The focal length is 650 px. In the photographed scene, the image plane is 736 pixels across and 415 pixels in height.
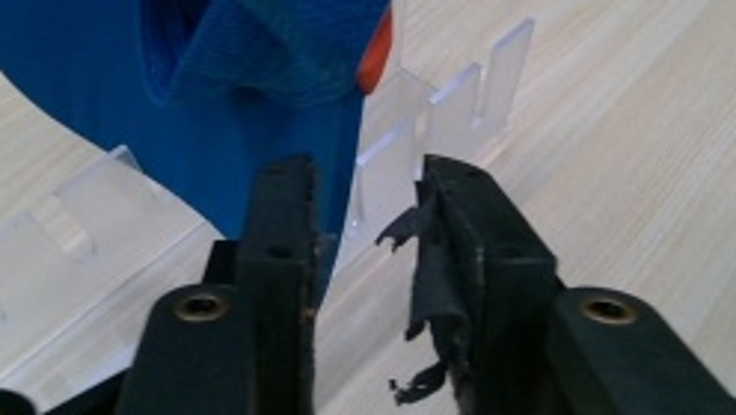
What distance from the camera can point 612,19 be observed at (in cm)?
36.4

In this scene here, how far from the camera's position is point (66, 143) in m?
0.302

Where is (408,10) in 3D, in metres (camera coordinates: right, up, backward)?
(0.022, 0.113, -0.366)

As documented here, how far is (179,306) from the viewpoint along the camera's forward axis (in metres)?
0.072

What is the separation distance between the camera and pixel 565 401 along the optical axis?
76 mm

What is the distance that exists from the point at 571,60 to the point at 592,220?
10.2cm

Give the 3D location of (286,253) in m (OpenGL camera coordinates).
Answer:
(-0.010, -0.006, -0.078)

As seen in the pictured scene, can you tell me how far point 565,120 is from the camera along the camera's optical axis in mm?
318

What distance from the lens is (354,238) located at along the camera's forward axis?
0.251m

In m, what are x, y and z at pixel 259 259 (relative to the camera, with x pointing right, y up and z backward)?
(-0.013, -0.006, -0.076)

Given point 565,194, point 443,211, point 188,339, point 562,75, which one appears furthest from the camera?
point 562,75

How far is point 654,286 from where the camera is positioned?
26.8cm

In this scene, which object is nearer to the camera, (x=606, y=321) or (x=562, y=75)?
(x=606, y=321)

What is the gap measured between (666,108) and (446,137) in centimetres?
13.4

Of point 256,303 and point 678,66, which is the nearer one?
point 256,303

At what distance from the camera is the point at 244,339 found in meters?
0.067

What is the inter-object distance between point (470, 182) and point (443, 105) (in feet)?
0.464

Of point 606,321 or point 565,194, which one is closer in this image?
point 606,321

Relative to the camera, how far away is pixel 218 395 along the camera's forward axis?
0.059 m

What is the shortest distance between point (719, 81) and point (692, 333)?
0.488 feet

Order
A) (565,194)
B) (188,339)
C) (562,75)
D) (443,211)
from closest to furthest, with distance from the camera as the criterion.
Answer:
1. (188,339)
2. (443,211)
3. (565,194)
4. (562,75)

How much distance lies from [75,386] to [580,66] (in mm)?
281

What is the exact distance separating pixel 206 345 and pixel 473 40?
31.3 centimetres
